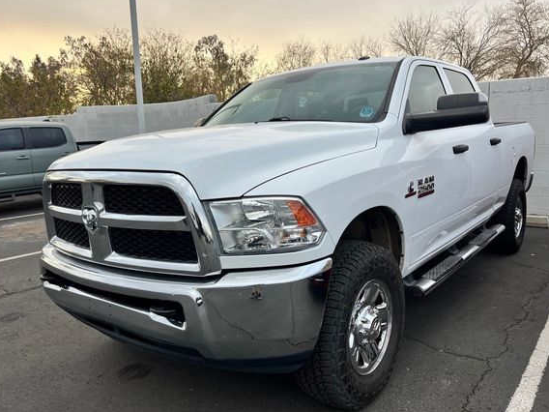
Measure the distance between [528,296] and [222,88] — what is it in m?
19.1

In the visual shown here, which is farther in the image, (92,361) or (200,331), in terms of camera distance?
(92,361)

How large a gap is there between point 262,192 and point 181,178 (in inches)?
14.0

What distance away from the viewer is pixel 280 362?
84.2 inches

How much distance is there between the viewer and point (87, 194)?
2.41 meters

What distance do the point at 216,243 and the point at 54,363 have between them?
199 centimetres

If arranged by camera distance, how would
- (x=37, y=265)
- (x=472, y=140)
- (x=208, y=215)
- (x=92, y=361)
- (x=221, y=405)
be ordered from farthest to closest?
(x=37, y=265) > (x=472, y=140) > (x=92, y=361) > (x=221, y=405) > (x=208, y=215)

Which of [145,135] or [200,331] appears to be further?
[145,135]

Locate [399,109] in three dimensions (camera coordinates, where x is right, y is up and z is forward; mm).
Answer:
(811, 623, 3111)

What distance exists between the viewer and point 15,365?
3235 mm

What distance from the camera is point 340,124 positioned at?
9.65ft

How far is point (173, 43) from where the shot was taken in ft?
68.1

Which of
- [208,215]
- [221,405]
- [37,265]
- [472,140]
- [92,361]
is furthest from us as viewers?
[37,265]

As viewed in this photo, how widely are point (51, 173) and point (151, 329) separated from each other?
1150 mm

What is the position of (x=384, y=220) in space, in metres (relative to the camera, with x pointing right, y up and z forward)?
(0.67, -0.09, 2.92)

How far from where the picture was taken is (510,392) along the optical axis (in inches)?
107

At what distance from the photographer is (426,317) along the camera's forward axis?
3843mm

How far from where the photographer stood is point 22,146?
962cm

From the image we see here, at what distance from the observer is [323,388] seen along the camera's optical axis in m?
2.33

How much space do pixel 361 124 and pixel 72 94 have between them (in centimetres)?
2395

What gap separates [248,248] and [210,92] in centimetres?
2002

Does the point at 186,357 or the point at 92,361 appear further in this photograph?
the point at 92,361

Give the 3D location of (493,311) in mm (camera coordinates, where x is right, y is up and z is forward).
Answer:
(1777, -859, 3912)
